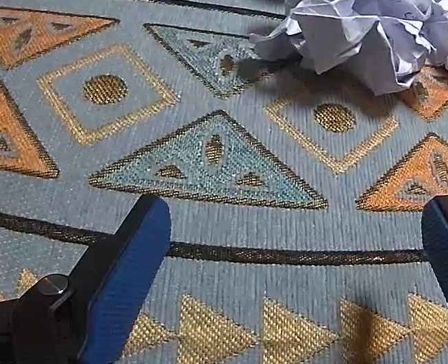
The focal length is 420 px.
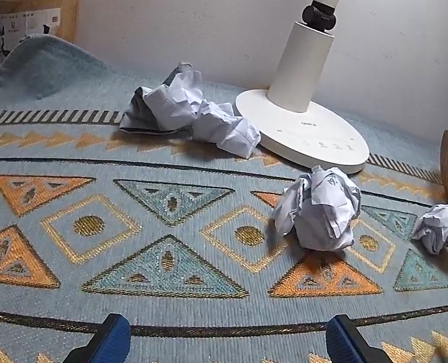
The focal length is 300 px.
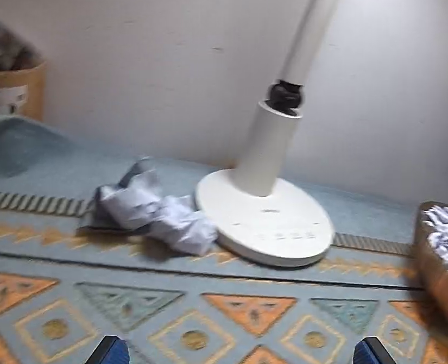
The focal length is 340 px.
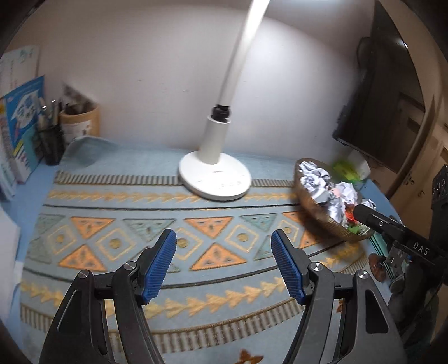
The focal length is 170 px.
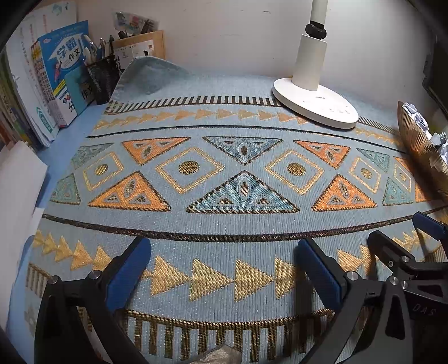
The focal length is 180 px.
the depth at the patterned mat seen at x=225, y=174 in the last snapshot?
Somewhere near 15.1 cm.

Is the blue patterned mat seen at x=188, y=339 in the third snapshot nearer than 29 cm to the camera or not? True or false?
true

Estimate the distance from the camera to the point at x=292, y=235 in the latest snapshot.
Somewhere near 11.7 cm.

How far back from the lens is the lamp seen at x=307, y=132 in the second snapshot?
Somewhere near 29.8 cm.

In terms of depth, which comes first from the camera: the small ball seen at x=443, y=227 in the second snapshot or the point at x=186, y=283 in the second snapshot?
Closer: the point at x=186, y=283 in the second snapshot

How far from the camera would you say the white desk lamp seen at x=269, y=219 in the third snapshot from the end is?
Estimated at 34.6 cm.

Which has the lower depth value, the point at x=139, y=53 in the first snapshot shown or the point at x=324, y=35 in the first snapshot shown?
The nearer one is the point at x=324, y=35 in the first snapshot shown.

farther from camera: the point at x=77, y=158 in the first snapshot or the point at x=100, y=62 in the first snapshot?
Looks like the point at x=100, y=62 in the first snapshot.

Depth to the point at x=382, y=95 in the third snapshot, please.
The depth is 41.6 cm.

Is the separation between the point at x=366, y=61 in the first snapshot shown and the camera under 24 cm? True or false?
true

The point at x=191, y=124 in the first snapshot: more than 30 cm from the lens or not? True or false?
false

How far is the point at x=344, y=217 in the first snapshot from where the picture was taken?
The point at x=344, y=217 in the first snapshot sits about 15.6 cm away.

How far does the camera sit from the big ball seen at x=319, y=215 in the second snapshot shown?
That's 17.0 cm.

